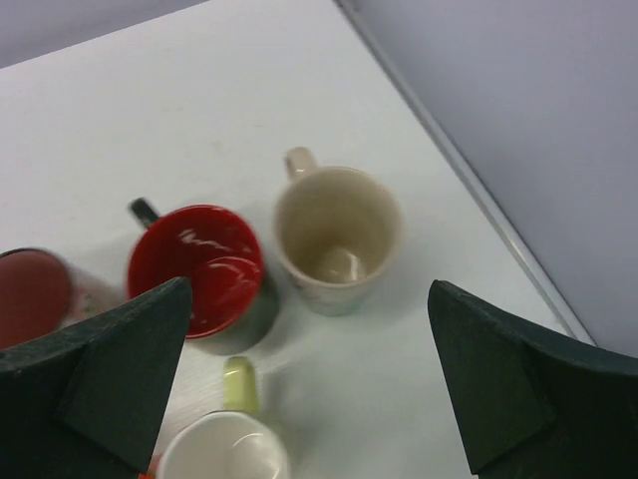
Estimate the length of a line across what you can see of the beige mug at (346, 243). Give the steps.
Physical span ≈ 8.8 cm
Edge pixels: (274, 215), (391, 262)
Span in the image = sqrt((391 - 274)^2 + (262 - 215)^2) = 126 px
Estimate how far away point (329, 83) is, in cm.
48.9
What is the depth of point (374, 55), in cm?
51.2
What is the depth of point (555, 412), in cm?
7.2
